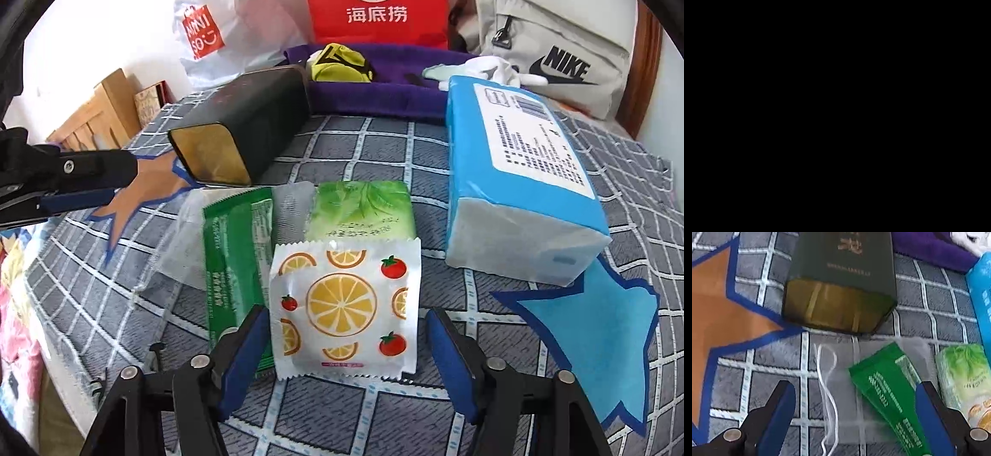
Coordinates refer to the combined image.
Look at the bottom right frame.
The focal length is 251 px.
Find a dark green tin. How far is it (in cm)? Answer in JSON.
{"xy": [843, 268], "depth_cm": 17.0}
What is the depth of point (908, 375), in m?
0.203
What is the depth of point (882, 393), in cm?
18.9
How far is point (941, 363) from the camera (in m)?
0.218
